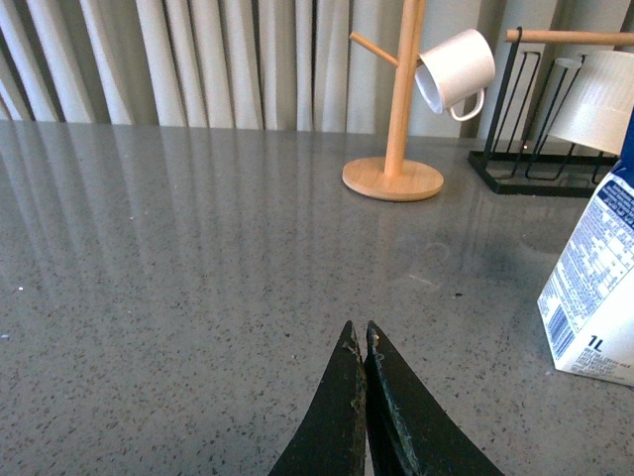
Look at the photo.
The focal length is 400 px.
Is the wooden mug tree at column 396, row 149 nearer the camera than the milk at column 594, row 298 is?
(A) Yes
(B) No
(B)
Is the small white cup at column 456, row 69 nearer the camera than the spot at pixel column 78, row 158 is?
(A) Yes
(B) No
(A)
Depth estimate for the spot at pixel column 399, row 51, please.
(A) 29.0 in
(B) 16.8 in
(B)
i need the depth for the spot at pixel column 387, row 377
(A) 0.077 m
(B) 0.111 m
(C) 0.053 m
(A)
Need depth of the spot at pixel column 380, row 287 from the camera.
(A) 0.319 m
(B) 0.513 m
(A)
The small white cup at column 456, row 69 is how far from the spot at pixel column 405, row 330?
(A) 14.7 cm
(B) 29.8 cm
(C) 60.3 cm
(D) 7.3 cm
(B)
